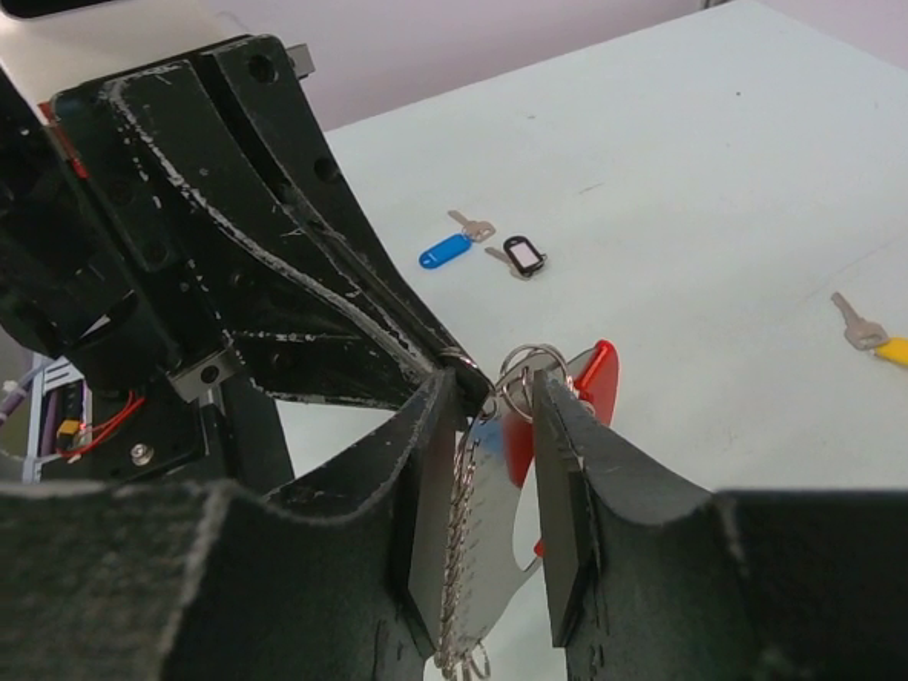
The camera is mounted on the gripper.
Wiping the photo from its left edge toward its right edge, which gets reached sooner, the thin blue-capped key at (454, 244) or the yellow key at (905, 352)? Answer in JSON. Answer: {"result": "the thin blue-capped key"}
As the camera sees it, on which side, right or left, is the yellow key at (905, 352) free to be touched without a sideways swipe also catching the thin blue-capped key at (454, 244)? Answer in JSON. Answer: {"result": "right"}
